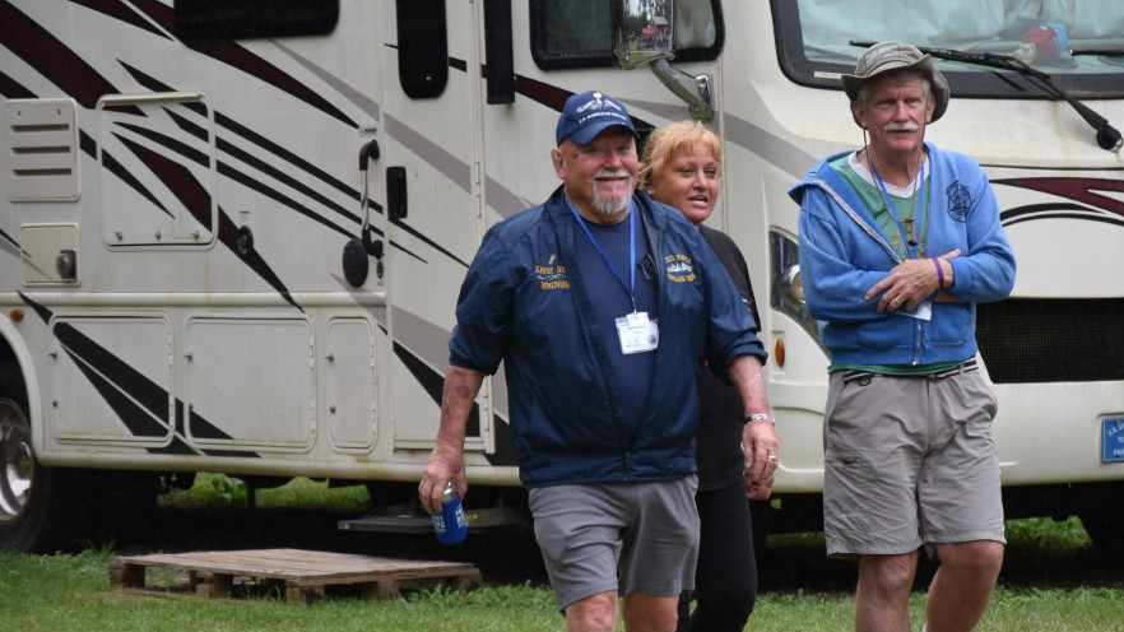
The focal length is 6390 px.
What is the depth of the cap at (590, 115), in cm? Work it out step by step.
Edges: (555, 133), (632, 120)
Actual size ≈ 18.5 cm
Size in pixels = √((632 − 555)² + (133 − 120)²) = 78 px
Depth = focal length × actual size ÷ size in pixels = 6390 × 18.5 ÷ 78 = 1515.6 cm
